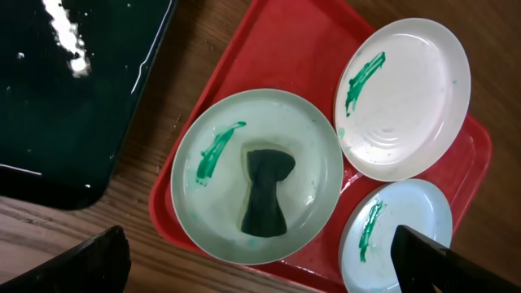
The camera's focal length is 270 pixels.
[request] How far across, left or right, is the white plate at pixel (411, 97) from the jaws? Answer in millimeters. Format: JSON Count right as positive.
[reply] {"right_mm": 188}
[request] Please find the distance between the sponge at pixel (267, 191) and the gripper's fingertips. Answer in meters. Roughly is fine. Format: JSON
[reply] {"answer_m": 0.17}
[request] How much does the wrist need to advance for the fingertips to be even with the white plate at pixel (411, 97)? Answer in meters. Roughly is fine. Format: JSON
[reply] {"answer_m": 0.25}
